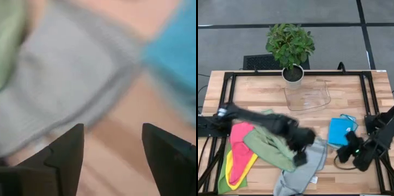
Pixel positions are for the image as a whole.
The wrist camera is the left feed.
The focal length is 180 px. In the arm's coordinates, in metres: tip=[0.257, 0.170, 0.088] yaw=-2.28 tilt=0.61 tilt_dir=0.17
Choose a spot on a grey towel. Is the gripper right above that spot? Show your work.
Grey towel: at (58, 81)
Where the gripper would land: (149, 116)
Gap right in the picture ≈ -0.132 m
Gap up in the picture ≈ 0.046 m
Picture right, in the arm's axes = (cos(yaw), sin(yaw)) = (cos(-2.28), sin(-2.28)) = (-0.651, -0.759)
Picture up, in the arm's axes = (-sin(yaw), cos(yaw)) = (0.759, -0.651)
Move = gap right * picture right + gap up * picture up = -0.132 * (-0.651, -0.759) + 0.046 * (0.759, -0.651) = (0.121, 0.070) m
Target = tip + move = (0.257, 0.170) + (0.121, 0.070) = (0.378, 0.240) m
Distance to move = sqrt(0.121^2 + 0.070^2) = 0.140 m
Lined up (within 0.02 m)? 0.140 >= 0.02, so no
